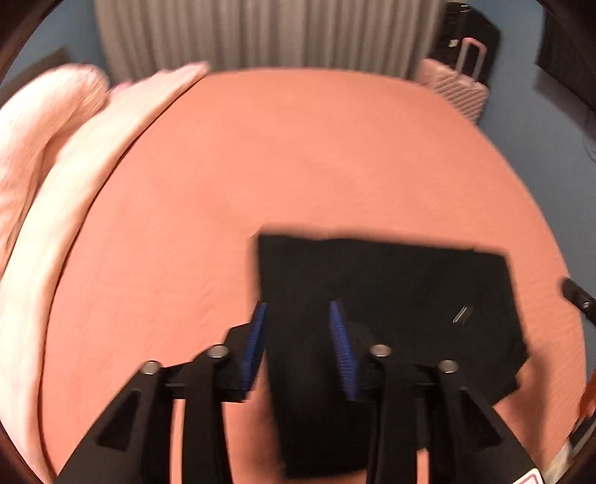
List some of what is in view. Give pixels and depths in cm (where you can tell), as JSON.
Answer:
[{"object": "salmon bed sheet", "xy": [260, 156], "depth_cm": 37.0}, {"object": "small metallic glint", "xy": [463, 315], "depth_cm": 22.6}, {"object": "red-edged tag", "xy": [530, 477]}]

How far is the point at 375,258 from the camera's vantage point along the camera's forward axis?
26.0 centimetres

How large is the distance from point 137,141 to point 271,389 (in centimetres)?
59.8

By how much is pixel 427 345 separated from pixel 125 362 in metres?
0.34

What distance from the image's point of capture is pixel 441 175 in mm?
373

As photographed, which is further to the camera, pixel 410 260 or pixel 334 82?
pixel 334 82

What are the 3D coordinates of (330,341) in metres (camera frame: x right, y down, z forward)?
(0.030, 0.090, 0.213)

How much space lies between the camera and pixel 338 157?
0.38 meters

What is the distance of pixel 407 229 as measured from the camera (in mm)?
298

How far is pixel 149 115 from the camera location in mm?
443

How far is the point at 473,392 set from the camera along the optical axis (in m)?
0.05

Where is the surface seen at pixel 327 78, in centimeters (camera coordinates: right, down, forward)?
(10.0, -61.7, 65.4)

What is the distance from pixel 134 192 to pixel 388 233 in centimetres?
42.1

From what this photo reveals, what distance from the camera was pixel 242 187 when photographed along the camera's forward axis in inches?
12.89

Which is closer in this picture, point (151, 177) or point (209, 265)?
point (209, 265)

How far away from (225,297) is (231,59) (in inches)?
55.43

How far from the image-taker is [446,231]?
0.30 meters

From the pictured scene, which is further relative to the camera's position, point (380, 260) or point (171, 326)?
point (380, 260)
